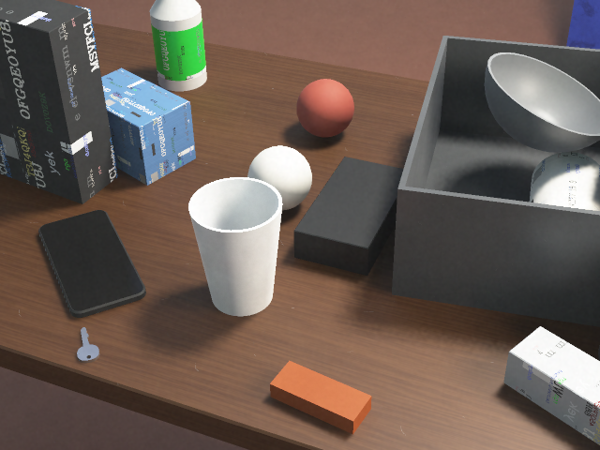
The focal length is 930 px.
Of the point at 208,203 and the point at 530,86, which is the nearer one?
the point at 208,203

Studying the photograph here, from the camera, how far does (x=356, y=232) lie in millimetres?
882

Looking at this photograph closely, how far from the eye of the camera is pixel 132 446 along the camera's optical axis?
1591 mm

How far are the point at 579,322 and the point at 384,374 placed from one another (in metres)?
0.186

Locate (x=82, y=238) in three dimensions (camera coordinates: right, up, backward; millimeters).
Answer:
(-218, -14, -925)

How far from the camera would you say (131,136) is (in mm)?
984

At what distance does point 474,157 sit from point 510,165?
0.040 meters

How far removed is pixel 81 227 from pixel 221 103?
28.9 cm

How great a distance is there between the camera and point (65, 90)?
0.907 meters

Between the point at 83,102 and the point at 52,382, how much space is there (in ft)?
0.951

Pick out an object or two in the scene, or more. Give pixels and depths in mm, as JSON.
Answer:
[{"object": "ball", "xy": [325, 108], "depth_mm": 1038}, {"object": "box", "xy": [3, 88], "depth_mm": 946}, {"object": "cup", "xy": [240, 251], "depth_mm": 785}, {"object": "phone", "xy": [91, 263], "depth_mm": 893}]

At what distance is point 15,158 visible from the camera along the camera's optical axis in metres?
1.003

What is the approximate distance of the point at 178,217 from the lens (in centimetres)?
96.3

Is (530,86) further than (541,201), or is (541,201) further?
(530,86)

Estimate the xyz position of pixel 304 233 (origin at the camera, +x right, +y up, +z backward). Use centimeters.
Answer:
(0.4, -0.8, -88.4)

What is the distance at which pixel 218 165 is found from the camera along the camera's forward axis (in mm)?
1040

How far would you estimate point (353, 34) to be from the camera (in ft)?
9.329
